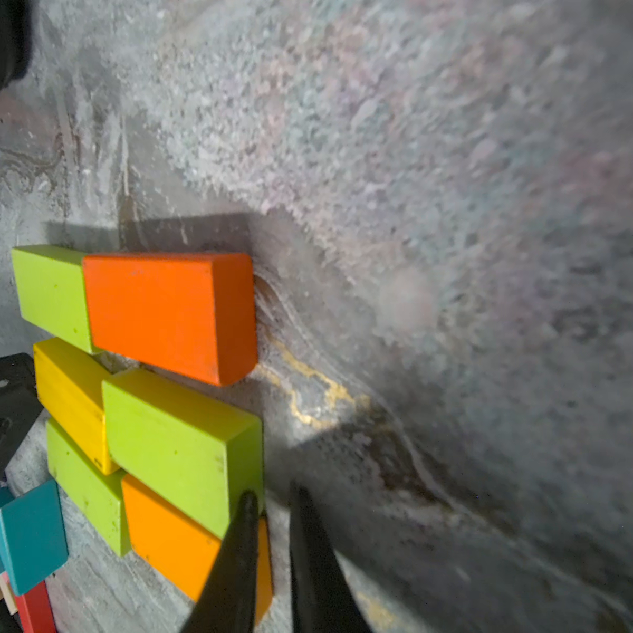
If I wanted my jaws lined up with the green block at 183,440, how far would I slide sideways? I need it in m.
left: 0.026 m
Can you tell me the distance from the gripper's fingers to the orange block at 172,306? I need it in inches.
2.3 in
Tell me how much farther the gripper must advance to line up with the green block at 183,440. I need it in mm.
7 mm
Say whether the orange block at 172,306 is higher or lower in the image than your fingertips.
higher
